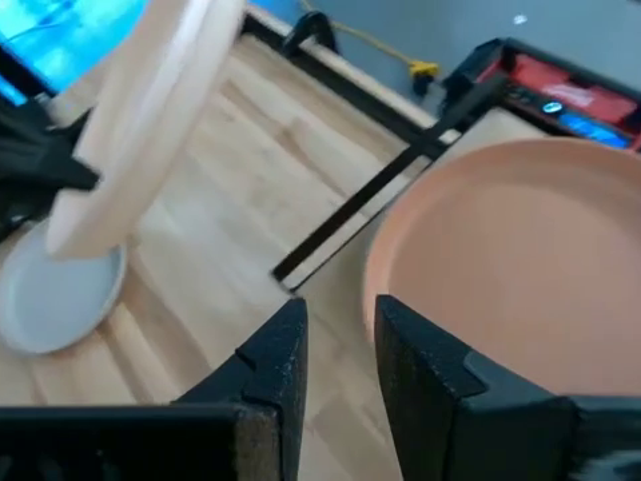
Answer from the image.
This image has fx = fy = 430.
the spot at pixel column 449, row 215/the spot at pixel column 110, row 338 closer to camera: spot at pixel column 449, row 215
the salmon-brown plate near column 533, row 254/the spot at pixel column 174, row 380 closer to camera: salmon-brown plate near column 533, row 254
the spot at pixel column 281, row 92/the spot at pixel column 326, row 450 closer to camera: spot at pixel column 326, row 450
